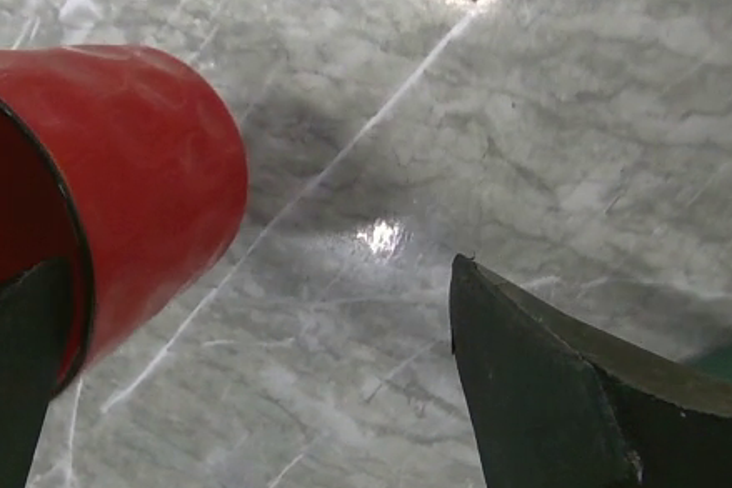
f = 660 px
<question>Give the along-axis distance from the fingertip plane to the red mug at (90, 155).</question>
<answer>Around 0.7 inches forward.</answer>
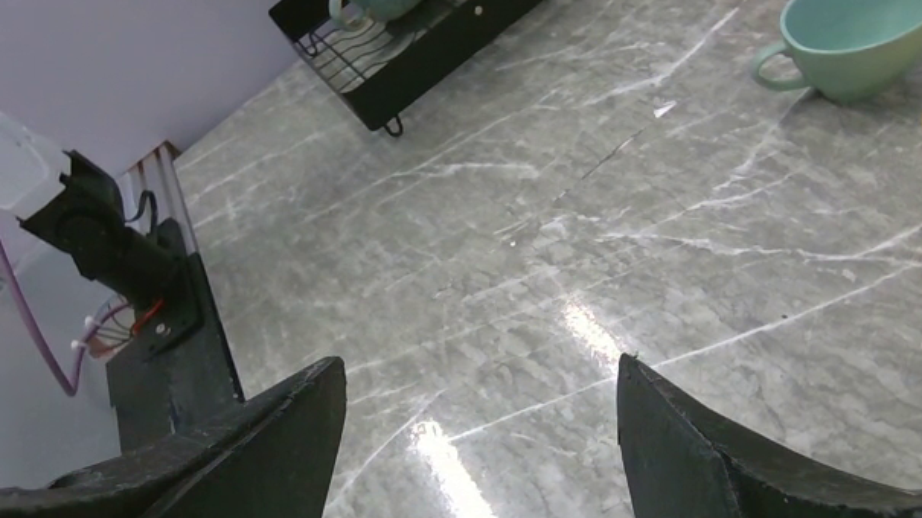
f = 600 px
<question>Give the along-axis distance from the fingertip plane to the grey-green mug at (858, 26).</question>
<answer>Around 13.0 inches forward.</answer>
